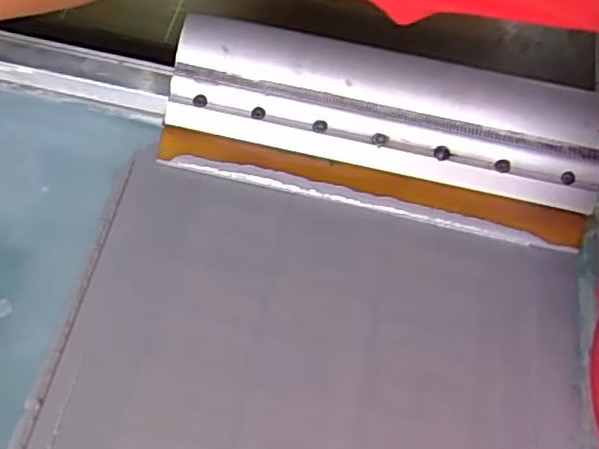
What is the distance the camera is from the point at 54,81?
59.2 centimetres

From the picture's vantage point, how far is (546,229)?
1.852 ft

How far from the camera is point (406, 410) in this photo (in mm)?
486

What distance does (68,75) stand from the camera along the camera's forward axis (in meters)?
0.59

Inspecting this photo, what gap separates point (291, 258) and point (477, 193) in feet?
0.52

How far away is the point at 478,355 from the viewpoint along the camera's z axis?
1.683ft

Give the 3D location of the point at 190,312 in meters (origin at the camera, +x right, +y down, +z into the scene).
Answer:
(-0.081, 0.065, 0.514)

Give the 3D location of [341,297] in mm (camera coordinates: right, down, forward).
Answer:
(32, 55, 530)

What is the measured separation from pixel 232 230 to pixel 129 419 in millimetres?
165

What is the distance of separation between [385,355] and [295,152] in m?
0.18

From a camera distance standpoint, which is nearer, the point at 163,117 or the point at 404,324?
the point at 404,324

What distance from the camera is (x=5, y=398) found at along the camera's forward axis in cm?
46.8

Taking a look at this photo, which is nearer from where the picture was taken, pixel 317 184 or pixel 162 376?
pixel 162 376

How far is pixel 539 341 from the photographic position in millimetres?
527

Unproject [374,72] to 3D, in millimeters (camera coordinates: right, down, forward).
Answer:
(59, -120, 558)

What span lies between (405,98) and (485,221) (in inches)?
4.61

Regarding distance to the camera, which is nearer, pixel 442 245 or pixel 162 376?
pixel 162 376

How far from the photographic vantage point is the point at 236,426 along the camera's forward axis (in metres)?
0.47

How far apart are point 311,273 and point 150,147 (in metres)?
0.17

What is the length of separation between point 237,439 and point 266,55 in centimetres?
29.4

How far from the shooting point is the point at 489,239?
1.862 ft
